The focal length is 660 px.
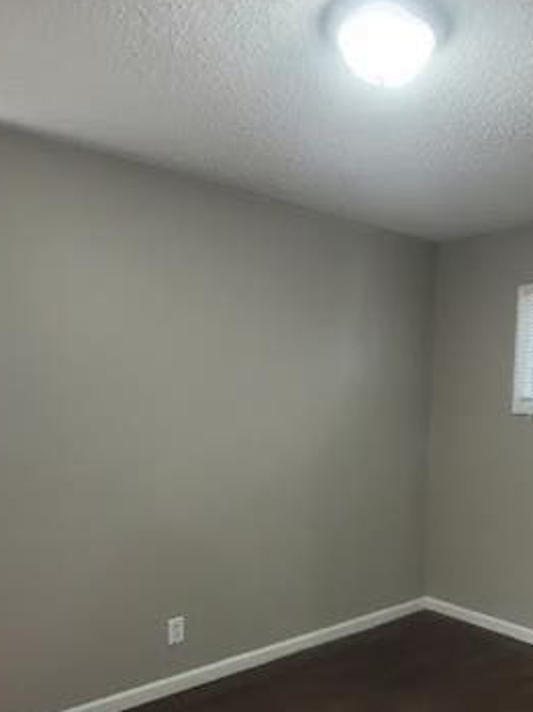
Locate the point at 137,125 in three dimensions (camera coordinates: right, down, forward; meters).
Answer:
(-0.44, -0.80, 2.76)

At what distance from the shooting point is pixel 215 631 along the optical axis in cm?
322

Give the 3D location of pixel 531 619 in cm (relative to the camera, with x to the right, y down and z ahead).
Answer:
(158, 156, 349)

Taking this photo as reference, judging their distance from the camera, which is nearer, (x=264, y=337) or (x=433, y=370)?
(x=264, y=337)

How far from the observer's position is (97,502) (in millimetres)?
2929

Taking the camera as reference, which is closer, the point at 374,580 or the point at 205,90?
the point at 205,90

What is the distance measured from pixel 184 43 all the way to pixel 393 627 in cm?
324

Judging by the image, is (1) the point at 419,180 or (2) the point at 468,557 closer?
(1) the point at 419,180

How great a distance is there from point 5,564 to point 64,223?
4.54ft

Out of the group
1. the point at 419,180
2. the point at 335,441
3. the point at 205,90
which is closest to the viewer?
the point at 205,90

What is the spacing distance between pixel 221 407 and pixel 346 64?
5.57 feet

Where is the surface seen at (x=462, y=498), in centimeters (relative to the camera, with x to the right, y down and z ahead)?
(126, 92, 398)

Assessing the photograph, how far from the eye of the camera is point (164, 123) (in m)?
2.72

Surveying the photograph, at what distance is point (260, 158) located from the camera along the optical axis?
3029mm

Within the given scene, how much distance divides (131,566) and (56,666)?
52 centimetres

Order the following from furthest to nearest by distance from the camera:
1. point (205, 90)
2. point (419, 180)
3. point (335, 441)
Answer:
point (335, 441) → point (419, 180) → point (205, 90)

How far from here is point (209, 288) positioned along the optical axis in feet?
10.9

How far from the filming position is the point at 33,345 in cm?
283

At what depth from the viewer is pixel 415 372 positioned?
4.20 meters

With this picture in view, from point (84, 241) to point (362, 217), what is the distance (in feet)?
5.13

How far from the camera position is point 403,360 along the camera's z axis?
4144mm

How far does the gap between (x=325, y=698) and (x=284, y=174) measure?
2.46 metres

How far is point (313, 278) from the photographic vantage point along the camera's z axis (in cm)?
373
